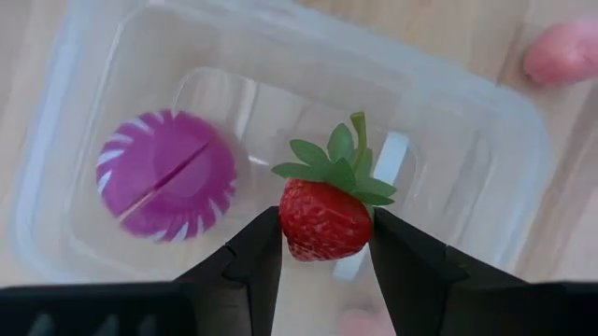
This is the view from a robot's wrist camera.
Tell me how far into the scene pixel <59, 142> sits, measured from the camera. [cm]
About 15.4 cm from the camera.
what is distance of the red strawberry at <324, 217> to the camera
[cm]
8.5 cm.
In this photo, does the open tupperware at <485, 121> lie less than 20 cm from the point the shot was taken from? Answer yes or no.
yes
Of the two, pixel <246, 273> and pixel <543, 122>, which one is farther back?
I think pixel <543, 122>.
What's the distance from my viewpoint to pixel <107, 113> in cm?
15.3 cm, roughly.
Which is more close to camera, pixel <456, 272> or pixel <291, 113>?
Pixel <456, 272> is the nearer one.
